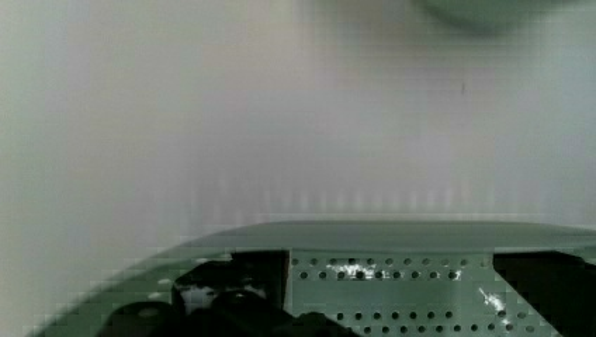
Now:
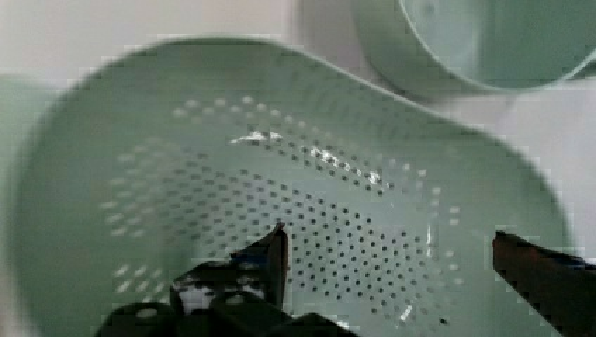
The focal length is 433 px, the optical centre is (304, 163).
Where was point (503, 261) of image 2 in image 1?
moved
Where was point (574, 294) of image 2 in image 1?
on the gripper
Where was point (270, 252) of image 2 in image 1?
on the gripper
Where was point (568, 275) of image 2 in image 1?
on the gripper
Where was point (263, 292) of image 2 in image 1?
on the gripper
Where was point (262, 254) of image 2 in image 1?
on the gripper
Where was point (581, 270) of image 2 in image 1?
on the gripper
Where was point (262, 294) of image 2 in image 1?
on the gripper
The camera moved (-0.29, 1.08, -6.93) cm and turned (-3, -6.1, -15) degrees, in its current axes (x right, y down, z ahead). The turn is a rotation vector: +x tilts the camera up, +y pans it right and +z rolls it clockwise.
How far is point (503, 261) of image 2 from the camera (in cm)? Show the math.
In image 1: it moved, so can't triangulate
Estimated depth ≈ 15.9 cm
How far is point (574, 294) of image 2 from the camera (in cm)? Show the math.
In image 1: it moves with the camera, so can't triangulate
Estimated depth ≈ 12.5 cm
